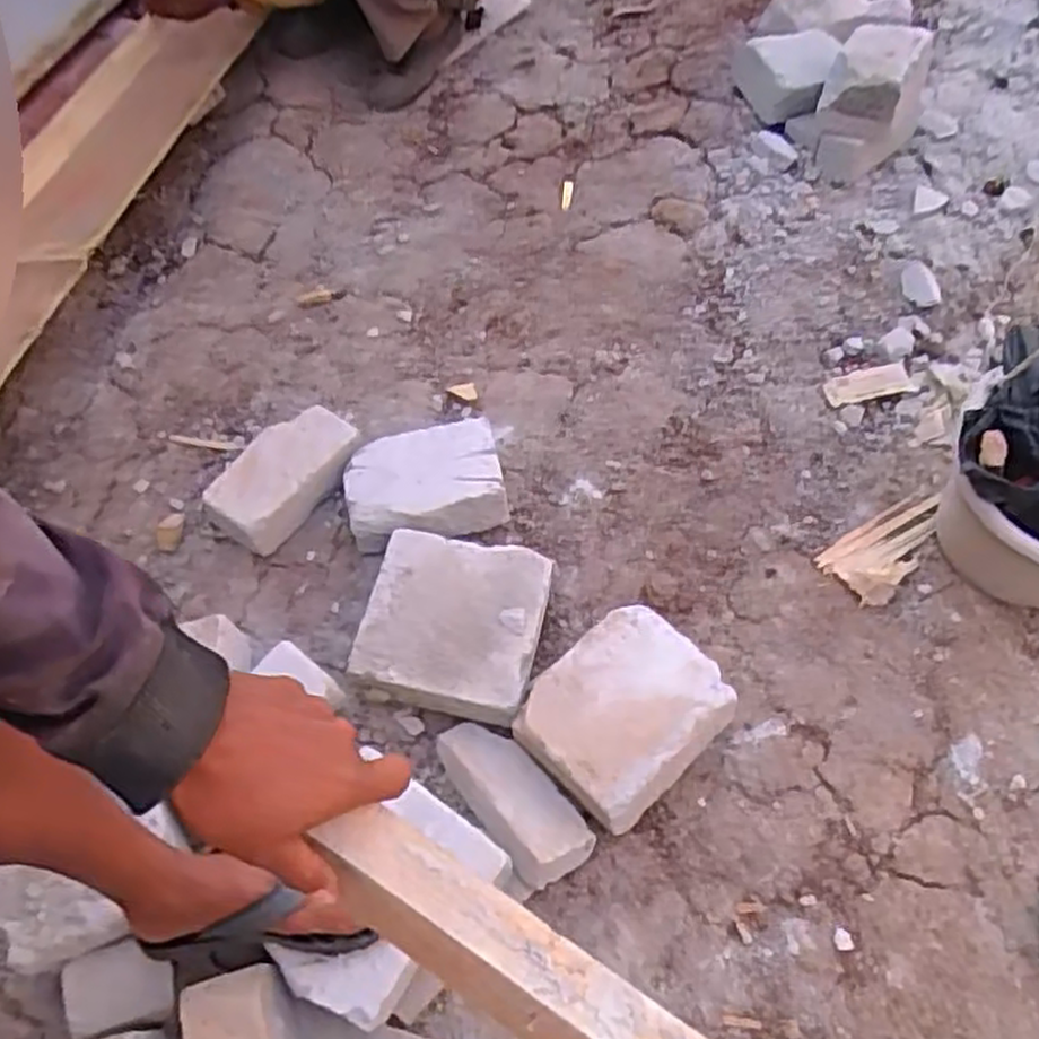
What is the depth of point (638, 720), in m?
0.91
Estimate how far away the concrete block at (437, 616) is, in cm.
103.6
